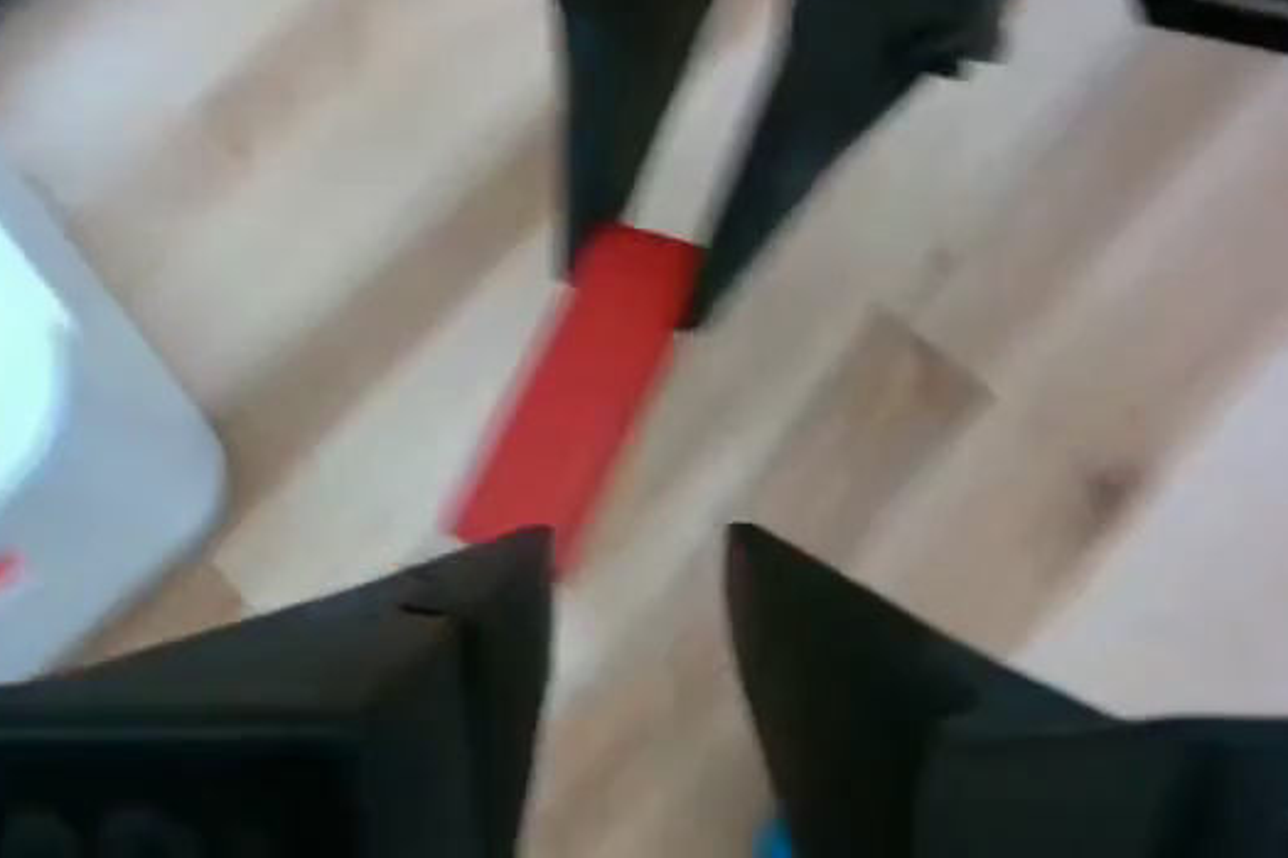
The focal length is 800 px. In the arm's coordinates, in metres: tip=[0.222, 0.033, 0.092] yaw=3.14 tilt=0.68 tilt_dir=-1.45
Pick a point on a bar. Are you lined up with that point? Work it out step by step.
Bar: pixel (576, 394)
Where the gripper would land if lowered vertically: (644, 625)
Error right in the picture ~ -0.012 m
Error up in the picture ~ 0.038 m
Picture right, in the arm's axes = (cos(yaw), sin(yaw)) = (cos(3.14), sin(3.14)) = (-1.000, 0.002)
Picture up, in the arm's axes = (-sin(yaw), cos(yaw)) = (-0.002, -1.000)
Move = error right * picture right + error up * picture up = -0.012 * (-1.000, 0.002) + 0.038 * (-0.002, -1.000) = (0.012, -0.038) m
New position = tip + move = (0.222, 0.033) + (0.012, -0.038) = (0.234, -0.005) m
Distance to move = sqrt(0.012**2 + (-0.038)**2) = 0.040 m
Lined up (within 0.02 m)? 0.040 >= 0.02, so no
